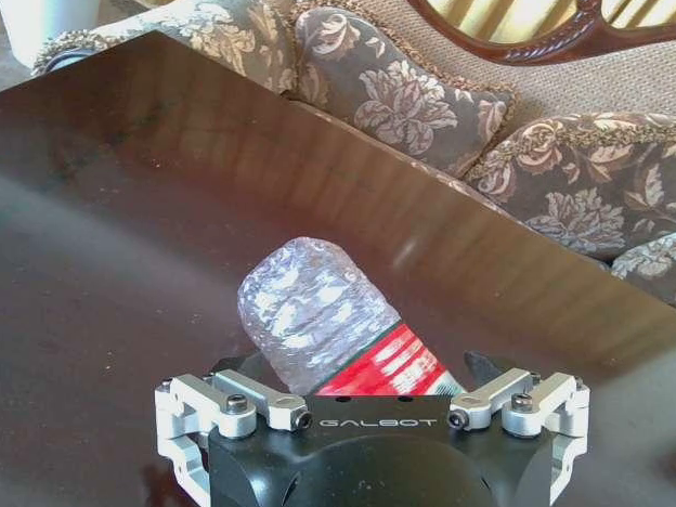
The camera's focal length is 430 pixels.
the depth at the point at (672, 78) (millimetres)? It's 1271 mm away.
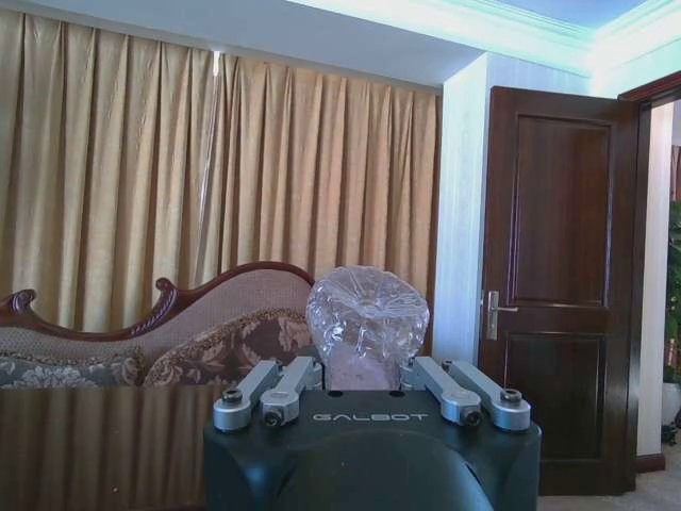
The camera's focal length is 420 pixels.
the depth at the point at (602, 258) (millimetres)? It's 2085 mm away.
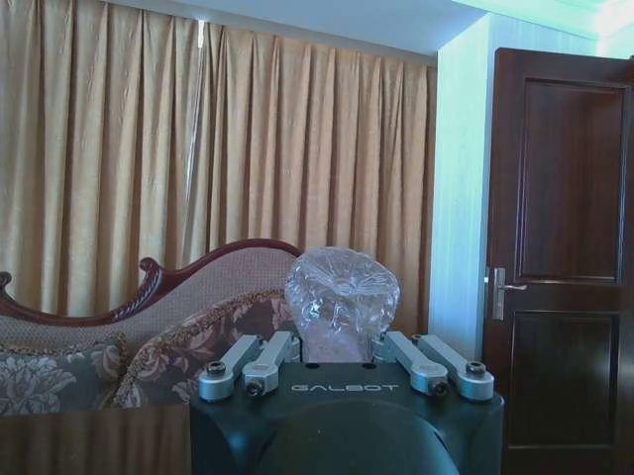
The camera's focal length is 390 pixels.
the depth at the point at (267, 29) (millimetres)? It's 2343 mm away.
